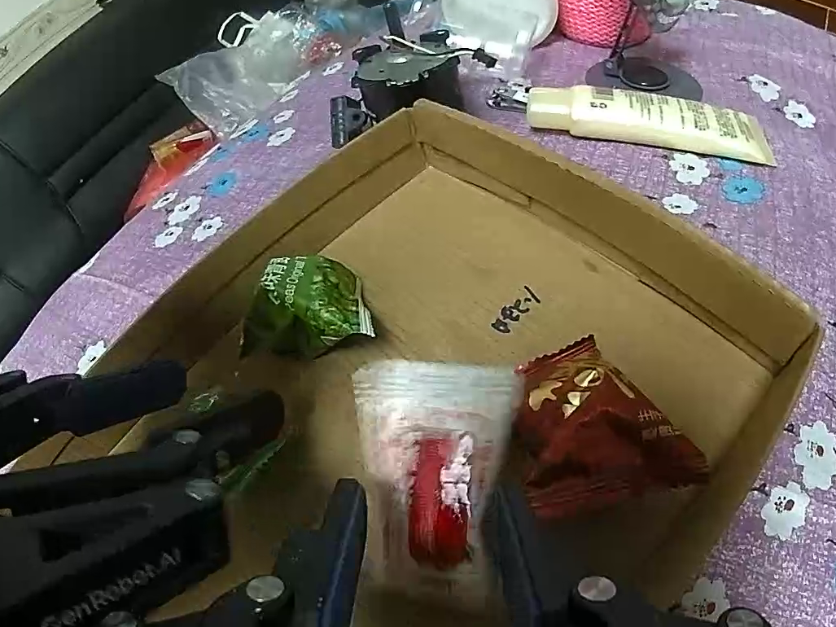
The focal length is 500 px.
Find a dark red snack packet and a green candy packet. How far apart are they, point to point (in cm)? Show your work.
Dark red snack packet: at (597, 440), depth ≈ 12.3 cm
Green candy packet: at (308, 308), depth ≈ 16.9 cm
Gap across the image ≈ 9.3 cm
Depth gap = 16.9 - 12.3 = 4.6 cm
Straight-line distance = √(gap across the image² + depth gap²) = √(9.3² + 4.6²) = 10.4 cm
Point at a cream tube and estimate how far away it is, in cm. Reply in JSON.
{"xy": [629, 116], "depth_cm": 22.6}
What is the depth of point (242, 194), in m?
0.283
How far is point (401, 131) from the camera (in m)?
0.223
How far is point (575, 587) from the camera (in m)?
0.075
